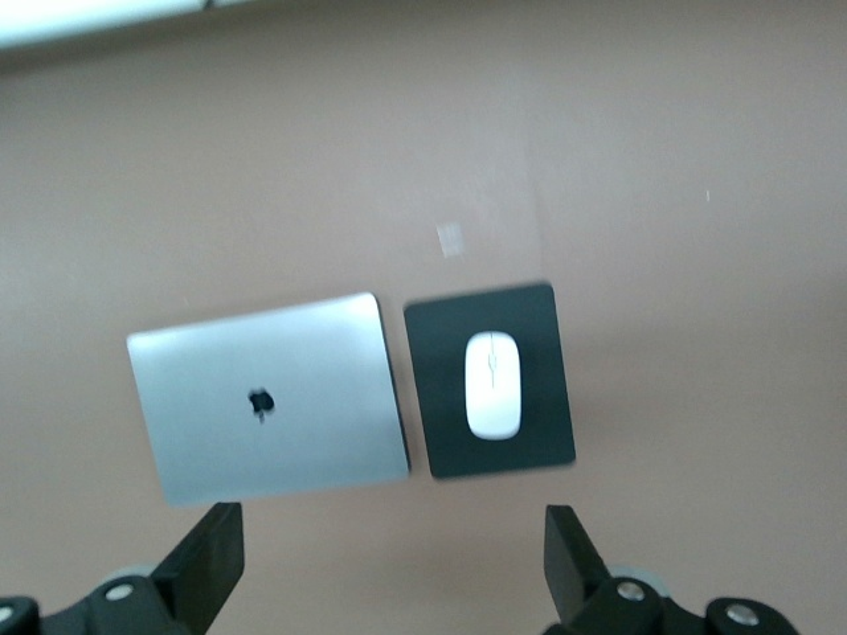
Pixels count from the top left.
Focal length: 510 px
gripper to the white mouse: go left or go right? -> right
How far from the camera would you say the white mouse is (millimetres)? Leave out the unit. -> 546
